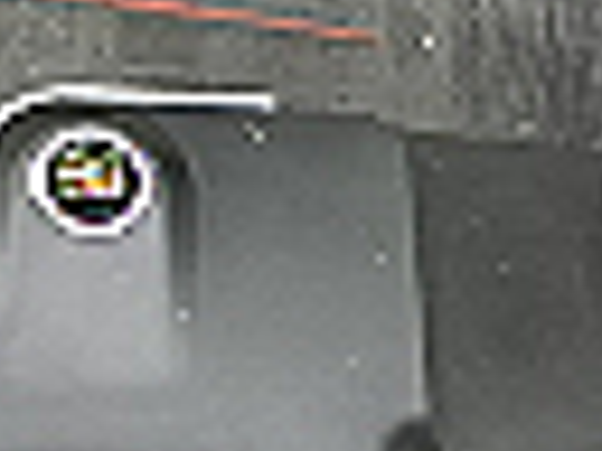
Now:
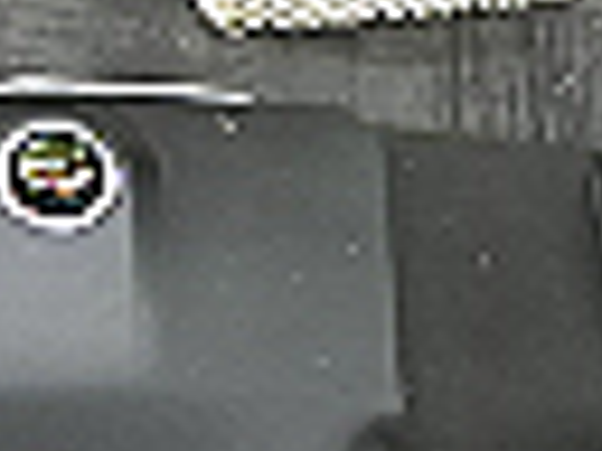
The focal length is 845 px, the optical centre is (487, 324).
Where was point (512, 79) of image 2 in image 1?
out of view
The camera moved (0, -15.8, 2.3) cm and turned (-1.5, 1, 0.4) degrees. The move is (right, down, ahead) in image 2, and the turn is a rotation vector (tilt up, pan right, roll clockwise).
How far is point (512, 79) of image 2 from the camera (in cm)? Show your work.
Match in image 1: out of view, so can't triangulate
Estimated depth: about 83.5 cm
